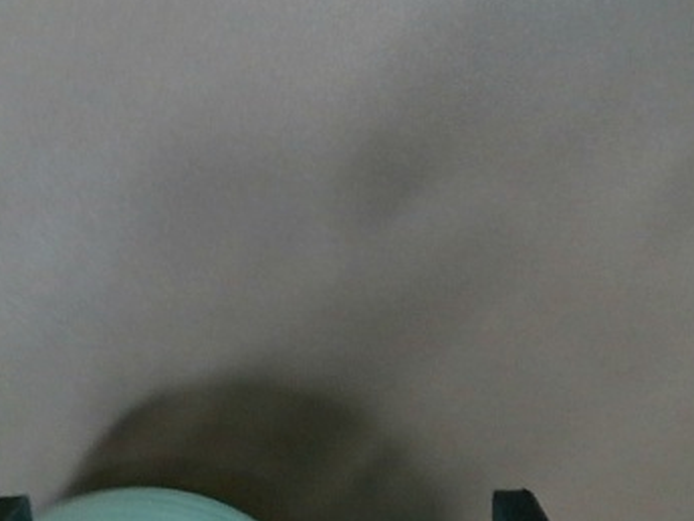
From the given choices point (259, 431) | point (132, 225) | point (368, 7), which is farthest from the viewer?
point (259, 431)

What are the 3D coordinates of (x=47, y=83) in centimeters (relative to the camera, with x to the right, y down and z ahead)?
(-8.8, -5.2, 22.3)

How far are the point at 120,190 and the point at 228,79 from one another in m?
0.05

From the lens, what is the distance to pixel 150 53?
0.719 feet

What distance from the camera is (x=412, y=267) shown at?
0.24 meters

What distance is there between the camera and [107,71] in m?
0.22

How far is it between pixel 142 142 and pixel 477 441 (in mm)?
140

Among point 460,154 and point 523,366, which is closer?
point 460,154

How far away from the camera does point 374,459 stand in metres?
0.26

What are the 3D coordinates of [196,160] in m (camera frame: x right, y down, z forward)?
(-0.045, -0.030, 0.229)

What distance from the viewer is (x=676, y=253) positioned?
232 mm

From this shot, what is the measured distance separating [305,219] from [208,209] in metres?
0.03

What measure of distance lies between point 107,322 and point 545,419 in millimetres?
142

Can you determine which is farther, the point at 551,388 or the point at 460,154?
the point at 551,388

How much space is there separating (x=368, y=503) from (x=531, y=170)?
0.12 meters

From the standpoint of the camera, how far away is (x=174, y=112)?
224mm

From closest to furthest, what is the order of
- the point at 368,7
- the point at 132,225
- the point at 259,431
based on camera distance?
the point at 368,7 → the point at 132,225 → the point at 259,431

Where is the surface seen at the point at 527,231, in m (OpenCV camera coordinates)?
(0.053, -0.009, 0.232)

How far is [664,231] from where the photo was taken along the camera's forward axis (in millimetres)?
230

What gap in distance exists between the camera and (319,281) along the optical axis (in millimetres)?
240

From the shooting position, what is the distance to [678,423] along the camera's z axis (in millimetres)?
249

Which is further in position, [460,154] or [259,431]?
[259,431]

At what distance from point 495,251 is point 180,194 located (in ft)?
0.31
